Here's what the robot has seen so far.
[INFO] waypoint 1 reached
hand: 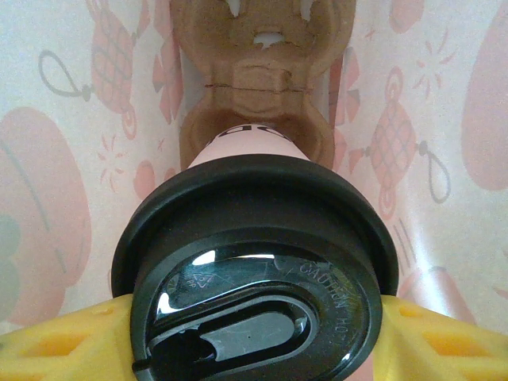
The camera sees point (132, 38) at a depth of 13.4 cm.
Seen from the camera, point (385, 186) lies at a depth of 14.2 cm.
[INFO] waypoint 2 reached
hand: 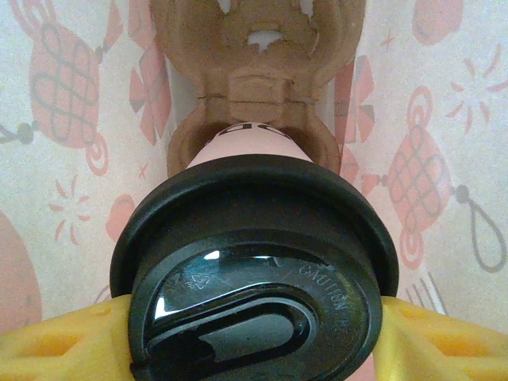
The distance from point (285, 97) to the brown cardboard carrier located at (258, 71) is 2.2 cm.
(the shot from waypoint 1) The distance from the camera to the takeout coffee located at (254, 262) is 7.3 cm.
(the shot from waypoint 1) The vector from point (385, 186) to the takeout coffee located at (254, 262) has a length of 9.4 cm.
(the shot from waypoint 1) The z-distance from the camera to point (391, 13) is 13.6 cm.
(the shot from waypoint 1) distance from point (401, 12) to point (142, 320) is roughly 14.8 cm
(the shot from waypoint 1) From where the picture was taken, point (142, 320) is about 7.7 cm away.
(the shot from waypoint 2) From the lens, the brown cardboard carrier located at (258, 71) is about 17.6 cm away.
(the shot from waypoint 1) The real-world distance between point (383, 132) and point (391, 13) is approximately 5.2 cm.
